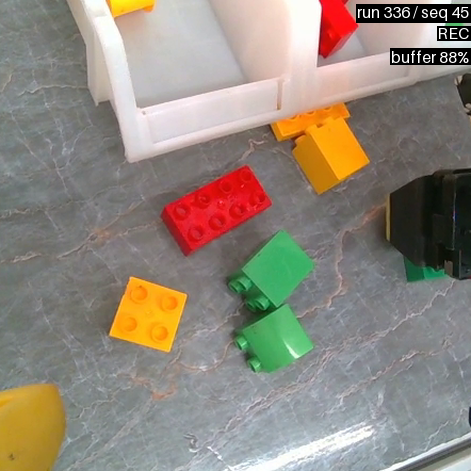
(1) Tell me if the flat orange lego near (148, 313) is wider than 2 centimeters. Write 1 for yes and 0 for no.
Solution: 1
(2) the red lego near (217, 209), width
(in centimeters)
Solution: That'd be about 3 centimeters.
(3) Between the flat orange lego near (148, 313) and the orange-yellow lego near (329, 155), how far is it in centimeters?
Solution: Somewhere around 16 centimeters.
